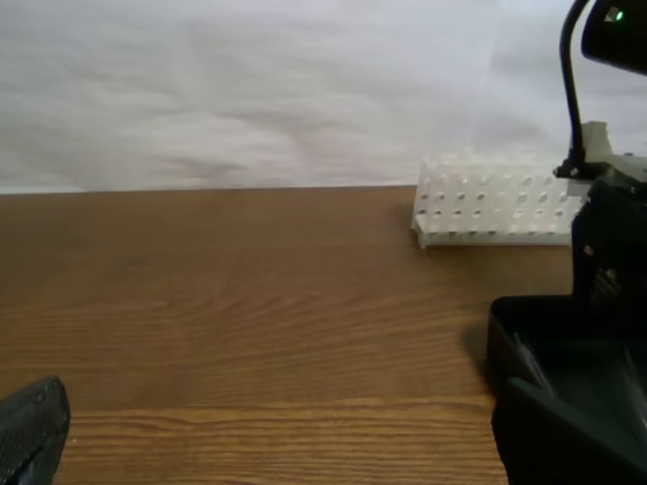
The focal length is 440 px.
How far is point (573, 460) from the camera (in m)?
0.071
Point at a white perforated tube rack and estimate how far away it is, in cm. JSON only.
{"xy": [498, 202], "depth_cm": 46.1}
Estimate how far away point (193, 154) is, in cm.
61.4
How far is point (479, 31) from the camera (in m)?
0.539
